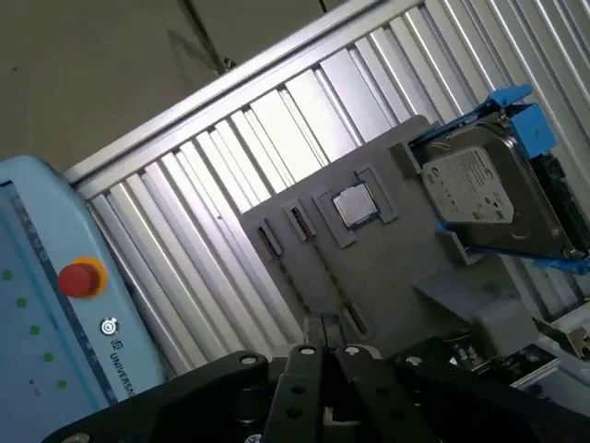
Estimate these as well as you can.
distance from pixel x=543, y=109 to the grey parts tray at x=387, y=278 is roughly 9 inches
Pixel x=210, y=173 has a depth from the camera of 14 inches.
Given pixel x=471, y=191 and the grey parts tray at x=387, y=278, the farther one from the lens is the grey parts tray at x=387, y=278.
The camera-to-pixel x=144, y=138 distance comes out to 14 inches.
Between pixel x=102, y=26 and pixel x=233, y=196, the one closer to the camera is pixel x=233, y=196.
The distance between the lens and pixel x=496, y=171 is 9 inches.
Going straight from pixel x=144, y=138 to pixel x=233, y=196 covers 4 inches.
